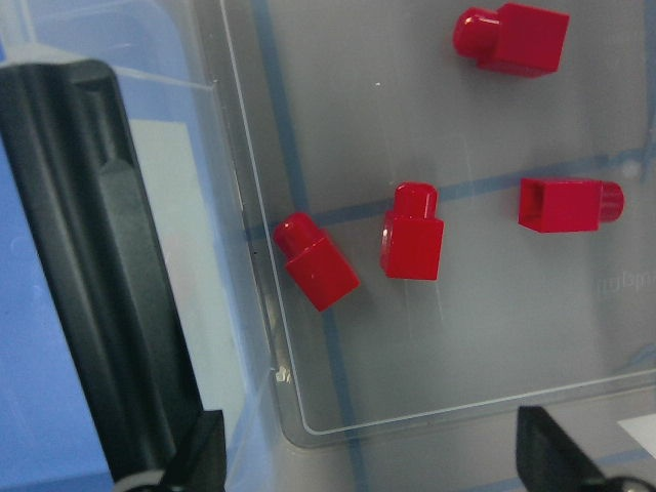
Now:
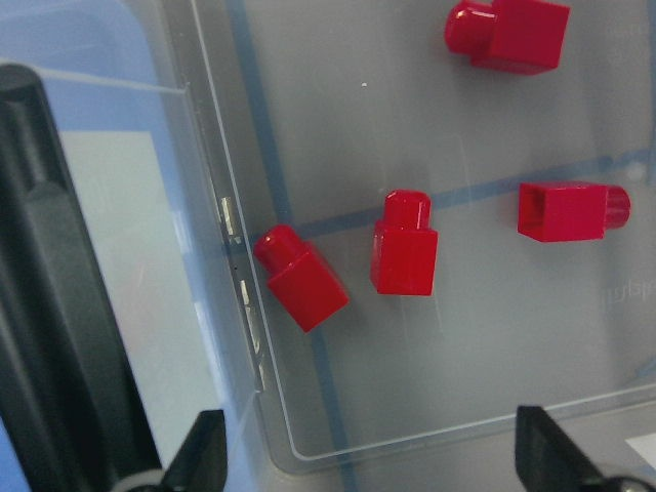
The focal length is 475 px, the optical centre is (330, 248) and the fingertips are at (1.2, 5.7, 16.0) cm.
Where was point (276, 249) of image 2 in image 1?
[293, 235]
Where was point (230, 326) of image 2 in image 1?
[249, 304]
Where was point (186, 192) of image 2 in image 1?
[213, 180]
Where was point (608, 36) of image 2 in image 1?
[606, 42]
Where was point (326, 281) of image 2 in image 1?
[339, 264]
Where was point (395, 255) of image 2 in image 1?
[403, 241]
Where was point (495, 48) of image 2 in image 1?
[500, 52]
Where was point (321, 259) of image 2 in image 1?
[334, 245]
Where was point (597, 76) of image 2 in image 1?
[595, 79]
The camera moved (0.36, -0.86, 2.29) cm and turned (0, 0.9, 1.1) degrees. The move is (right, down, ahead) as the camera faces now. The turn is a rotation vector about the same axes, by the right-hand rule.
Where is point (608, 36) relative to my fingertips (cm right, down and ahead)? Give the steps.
Same point in image 1: (606, 42)
Lens distortion: small
With the camera's turn undone = (606, 42) rotated by (0, -0.9, -1.1) degrees = (592, 39)
Shift in x = 592 − 608 = -16 px
Pixels from centre = 592 − 330 = 262 px
Depth = (focal length × move right − pixels from centre × move ahead) ÷ shift = (475 × 0.36 − 262 × 2.29) ÷ (-16) = (171 − 599.98) ÷ (-16) = -428.98 ÷ (-16) = 26.8 cm
Right of the camera = (x − centre x) × depth ÷ focal length = (608 − 330) × 26.8 ÷ 475 = 15.7 cm
Down from the camera = (y − centre y) × depth ÷ focal length = (36 − 248) × 26.8 ÷ 475 = -12.0 cm
Offset = (right, down, depth) − fingertips = (15.7, -12.0, 26.8) − (1.2, 5.7, 16.0) = (14.5, -17.7, 10.8) cm
Would the fingertips close on that exact spot? no
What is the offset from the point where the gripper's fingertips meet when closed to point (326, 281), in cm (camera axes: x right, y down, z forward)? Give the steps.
Same point in image 1: (339, 264)
Lens distortion: small
With the camera's turn undone = (339, 264) rotated by (0, -0.9, -1.1) degrees = (332, 264)
Shift in y = 264 − 281 = -17 px
Pixels from centre = 264 − 248 = 16 px
Depth = (focal length × move down − pixels from centre × move ahead) ÷ shift = (475 × (-0.86) − 16 × 2.29) ÷ (-17) = (-408.5 − 36.64) ÷ (-17) = -445.14 ÷ (-17) = 26.2 cm
Right of the camera = (x − centre x) × depth ÷ focal length = (326 − 330) × 26.2 ÷ 475 = -0.2 cm
Down from the camera = (y − centre y) × depth ÷ focal length = (281 − 248) × 26.2 ÷ 475 = 1.8 cm
Offset = (right, down, depth) − fingertips = (-0.2, 1.8, 26.2) − (1.2, 5.7, 16.0) = (-1.4, -3.9, 10.2) cm
Would the fingertips close on that exact spot? no
